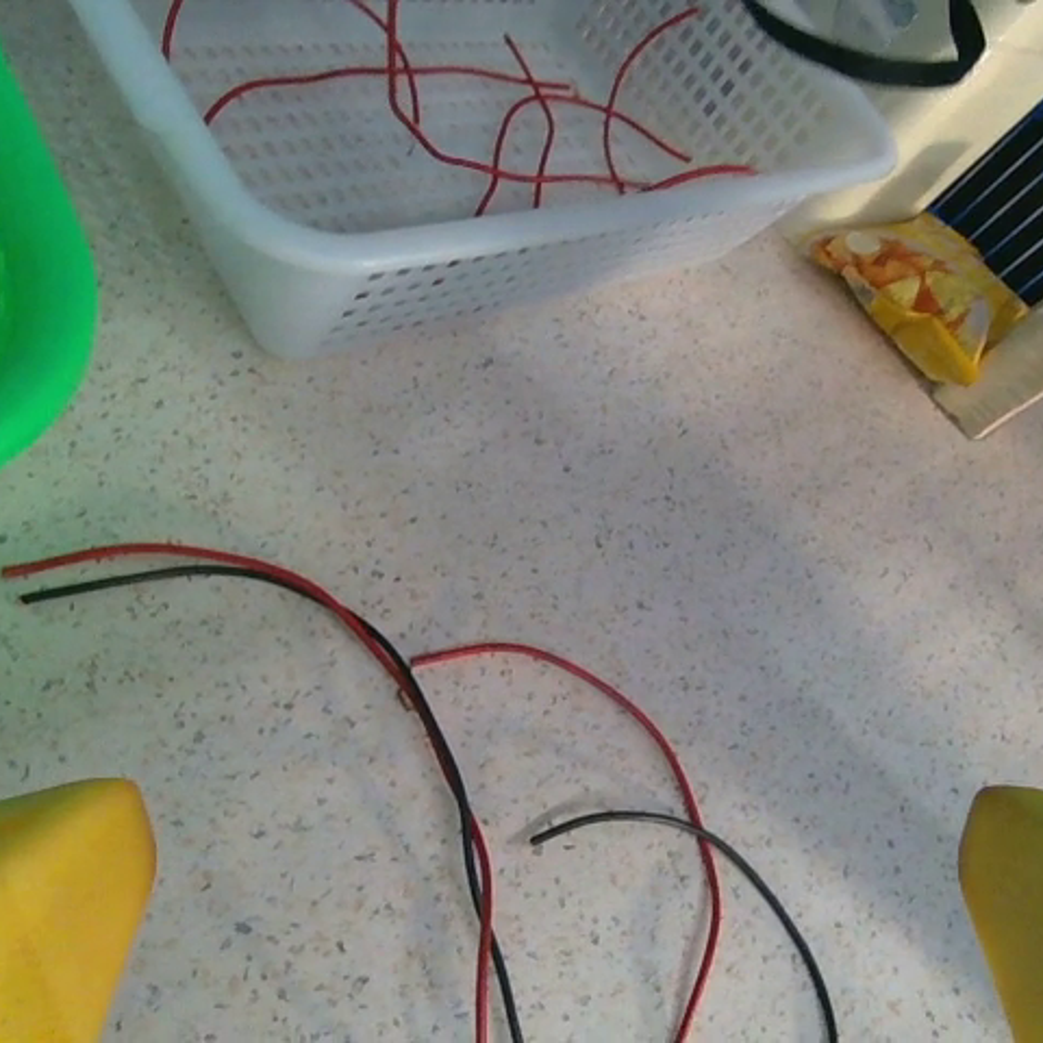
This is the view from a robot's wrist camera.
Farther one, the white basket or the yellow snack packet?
Looks like the yellow snack packet.

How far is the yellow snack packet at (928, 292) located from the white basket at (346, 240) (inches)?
Around 14.8 inches.

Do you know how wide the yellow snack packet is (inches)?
Looks like 4.1 inches.

